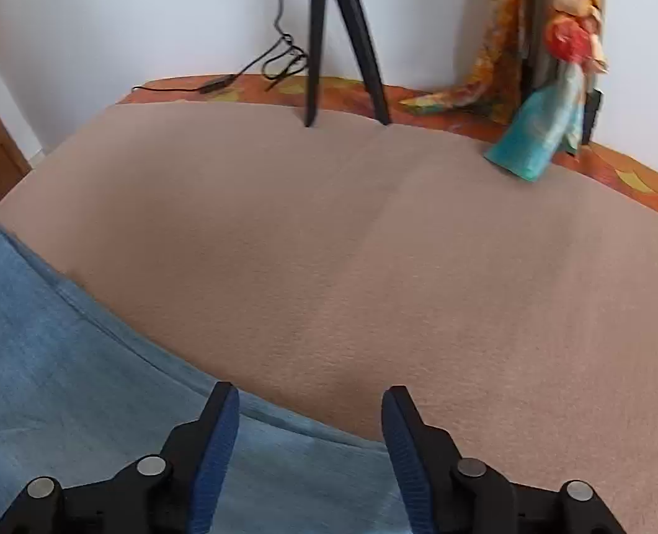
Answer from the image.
Q: I want to know how far the spot at pixel (70, 393) is from the pants seen at (55, 389).
A: Best guess: 1.7 cm.
Q: How far does the spot at pixel (422, 336) lie from the point of view of this shot?
A: 21.5 cm.
Q: Compute the norm of the vector from the spot at pixel (541, 481) to the spot at pixel (429, 327).
A: My estimate is 11.1 cm.
Q: Of the spot at pixel (127, 66) and the spot at pixel (83, 380), which lies nearer to the camera?
A: That's the spot at pixel (83, 380).
Q: Looking at this photo, what's the depth of the pants seen at (55, 389)?
A: 21.1 cm.
Q: depth from camera for the spot at pixel (429, 327)
A: Its depth is about 21.8 cm.
